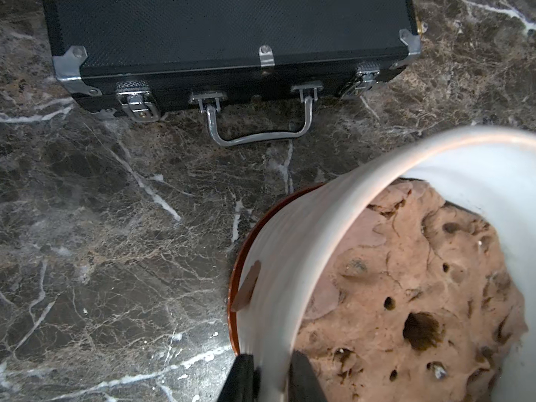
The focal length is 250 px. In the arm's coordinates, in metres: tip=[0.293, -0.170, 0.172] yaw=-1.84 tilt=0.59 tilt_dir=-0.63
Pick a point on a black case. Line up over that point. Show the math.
Black case: pixel (230, 42)
Where the gripper would land: (271, 363)
Error right in the image ~ -0.010 m
Error up in the image ~ 0.188 m
Image right, in the arm's axes = (cos(yaw), sin(yaw)) = (cos(-1.84), sin(-1.84)) = (-0.266, -0.964)
Image up, in the arm's axes = (-sin(yaw), cos(yaw)) = (0.964, -0.266)
Move = error right * image right + error up * image up = -0.010 * (-0.266, -0.964) + 0.188 * (0.964, -0.266) = (0.184, -0.040) m
New position = tip + move = (0.293, -0.170) + (0.184, -0.040) = (0.477, -0.210) m
Distance to move = sqrt(0.184**2 + (-0.040)**2) = 0.188 m
Lined up to begin with (within 0.02 m)? 0.188 >= 0.02, so no
